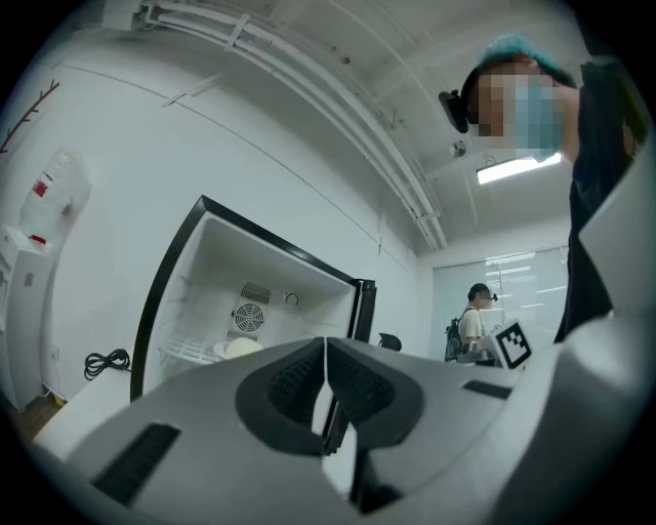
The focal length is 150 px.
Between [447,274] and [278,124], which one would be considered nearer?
[278,124]

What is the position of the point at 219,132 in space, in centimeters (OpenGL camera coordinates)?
(-78.1, 94.0, -78.9)

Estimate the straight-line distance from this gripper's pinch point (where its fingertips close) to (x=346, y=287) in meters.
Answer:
0.30

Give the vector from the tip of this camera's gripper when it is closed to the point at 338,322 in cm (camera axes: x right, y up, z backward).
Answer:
(2.2, -10.7, -27.9)

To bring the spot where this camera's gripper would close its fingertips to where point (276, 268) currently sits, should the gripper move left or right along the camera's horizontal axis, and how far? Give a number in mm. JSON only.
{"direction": "left", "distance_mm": 132}

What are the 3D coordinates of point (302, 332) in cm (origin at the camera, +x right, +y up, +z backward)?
(-8.0, -23.3, -47.6)

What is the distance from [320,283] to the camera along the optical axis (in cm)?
40.1

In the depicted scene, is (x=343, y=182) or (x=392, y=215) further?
(x=392, y=215)

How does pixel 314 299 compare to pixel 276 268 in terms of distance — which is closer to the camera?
pixel 276 268

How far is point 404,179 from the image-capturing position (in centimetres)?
164.6

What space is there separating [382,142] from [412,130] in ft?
4.25

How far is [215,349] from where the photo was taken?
24.6 cm

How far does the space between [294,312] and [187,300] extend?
322 millimetres

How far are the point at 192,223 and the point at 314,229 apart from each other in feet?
3.50

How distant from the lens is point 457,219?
242.2 cm

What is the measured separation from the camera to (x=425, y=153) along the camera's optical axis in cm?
205.1

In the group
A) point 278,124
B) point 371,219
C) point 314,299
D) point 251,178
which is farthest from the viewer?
point 371,219

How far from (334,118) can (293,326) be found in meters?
1.68

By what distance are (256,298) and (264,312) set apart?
4.8 centimetres

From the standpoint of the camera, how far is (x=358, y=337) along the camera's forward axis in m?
0.35

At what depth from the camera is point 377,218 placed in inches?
77.53

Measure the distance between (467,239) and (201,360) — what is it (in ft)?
11.15

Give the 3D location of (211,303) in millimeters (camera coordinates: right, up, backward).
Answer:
(-308, -111, -350)

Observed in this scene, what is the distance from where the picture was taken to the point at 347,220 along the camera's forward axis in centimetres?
154.4

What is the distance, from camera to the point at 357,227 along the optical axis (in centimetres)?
162.7

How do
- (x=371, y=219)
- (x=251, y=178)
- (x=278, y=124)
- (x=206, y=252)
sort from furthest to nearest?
(x=371, y=219), (x=278, y=124), (x=251, y=178), (x=206, y=252)

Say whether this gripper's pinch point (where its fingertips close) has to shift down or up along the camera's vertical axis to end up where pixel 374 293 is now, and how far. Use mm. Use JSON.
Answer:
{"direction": "down", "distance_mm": 31}
